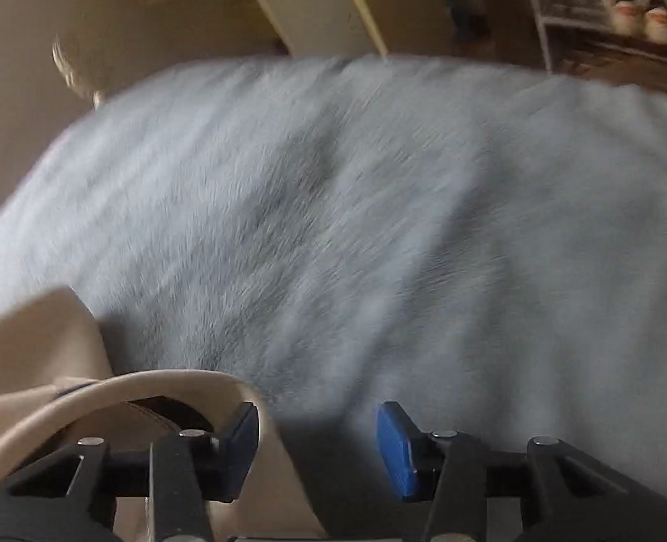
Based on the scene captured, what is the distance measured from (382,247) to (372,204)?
33 millimetres

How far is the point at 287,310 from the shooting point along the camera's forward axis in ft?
0.74

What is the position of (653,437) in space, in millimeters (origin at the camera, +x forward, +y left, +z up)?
(124, -113, -56)

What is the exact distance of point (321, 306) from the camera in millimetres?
220

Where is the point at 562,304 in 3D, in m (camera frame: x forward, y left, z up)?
(0.171, -0.093, -0.012)

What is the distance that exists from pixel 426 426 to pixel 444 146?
0.16m

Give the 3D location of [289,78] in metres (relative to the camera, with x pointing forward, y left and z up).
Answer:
(0.401, 0.040, 0.180)

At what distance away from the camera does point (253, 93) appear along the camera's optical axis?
41.0cm

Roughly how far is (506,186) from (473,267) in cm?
5.2

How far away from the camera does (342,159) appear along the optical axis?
283 millimetres

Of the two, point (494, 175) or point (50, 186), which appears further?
point (50, 186)

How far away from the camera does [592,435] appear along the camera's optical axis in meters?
0.14

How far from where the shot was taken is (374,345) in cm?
19.6

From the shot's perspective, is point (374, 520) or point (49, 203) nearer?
point (374, 520)

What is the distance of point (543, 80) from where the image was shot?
0.26 metres

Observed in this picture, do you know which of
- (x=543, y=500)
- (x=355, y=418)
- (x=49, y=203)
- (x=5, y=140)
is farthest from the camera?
(x=5, y=140)

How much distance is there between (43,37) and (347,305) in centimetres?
132.4

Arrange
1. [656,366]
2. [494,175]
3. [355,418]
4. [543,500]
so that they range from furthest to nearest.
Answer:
[494,175] → [355,418] → [656,366] → [543,500]

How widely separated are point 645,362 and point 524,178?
0.364 ft

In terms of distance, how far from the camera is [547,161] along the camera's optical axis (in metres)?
0.22

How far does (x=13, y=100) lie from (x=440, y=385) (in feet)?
4.46

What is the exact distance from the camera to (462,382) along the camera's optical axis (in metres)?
0.17

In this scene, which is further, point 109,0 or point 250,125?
point 109,0
